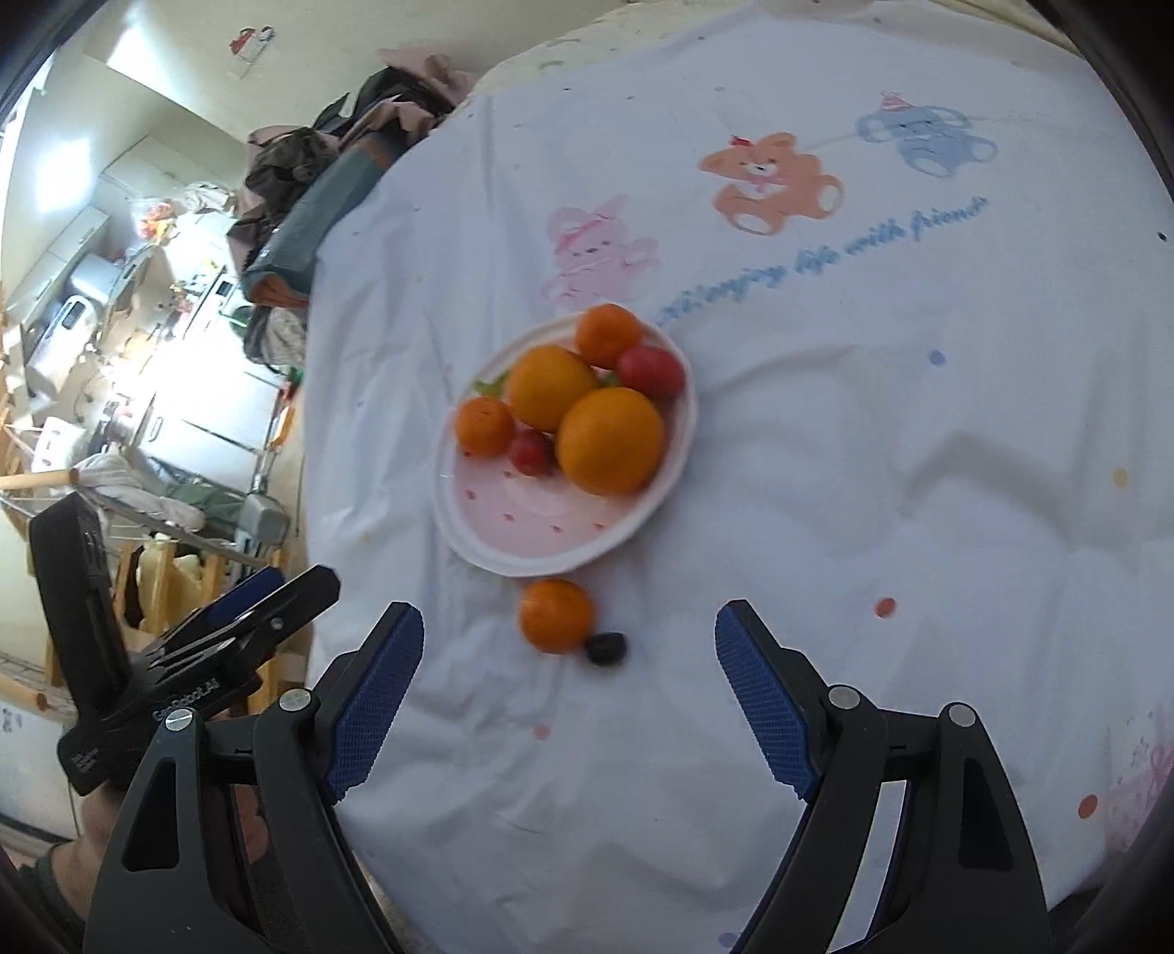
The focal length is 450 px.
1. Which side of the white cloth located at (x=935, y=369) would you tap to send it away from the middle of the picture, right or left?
left
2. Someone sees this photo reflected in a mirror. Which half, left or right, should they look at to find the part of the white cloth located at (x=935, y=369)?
left
